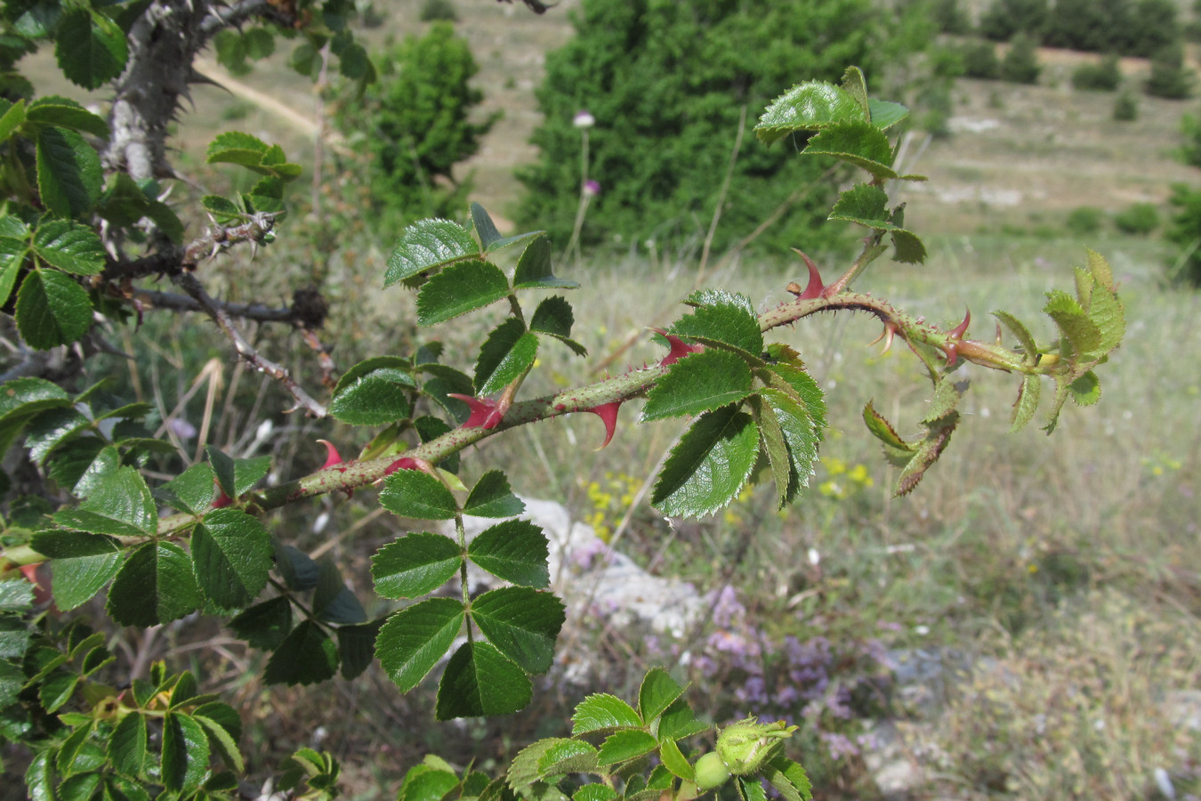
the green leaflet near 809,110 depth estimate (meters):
0.158
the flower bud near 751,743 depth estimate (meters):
0.149
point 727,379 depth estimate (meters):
0.145
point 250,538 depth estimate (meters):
0.164
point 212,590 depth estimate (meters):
0.160
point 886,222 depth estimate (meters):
0.157
